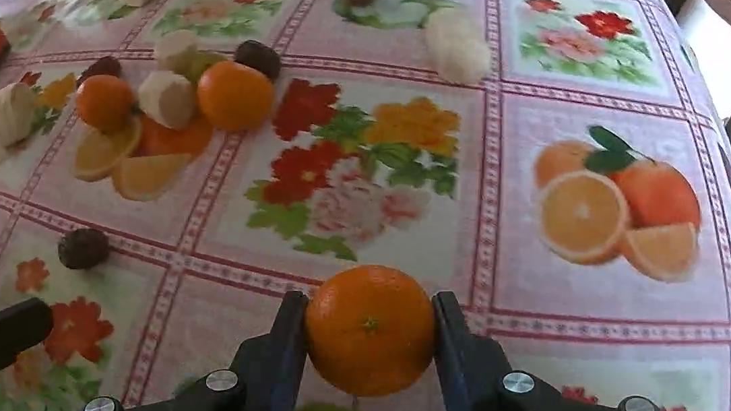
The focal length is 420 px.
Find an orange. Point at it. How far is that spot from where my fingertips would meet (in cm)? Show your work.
Where the fingertips would meet: pixel (368, 310), depth: about 12.9 cm
Orange: pixel (369, 320), depth: about 9.8 cm
Forward = object depth - fingertip depth = 9.8 - 12.9 = -3.1 cm
Right of the fingertips: about 0.0 cm
Down from the fingertips: about -0.6 cm
Distance = sqrt(forward^2 + right^2 + down^2) = sqrt((-3.1)^2 + 0.0^2 + (-0.6)^2) = 3.2 cm
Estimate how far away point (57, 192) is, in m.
0.182
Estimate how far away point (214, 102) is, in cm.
17.8
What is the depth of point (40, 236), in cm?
16.8
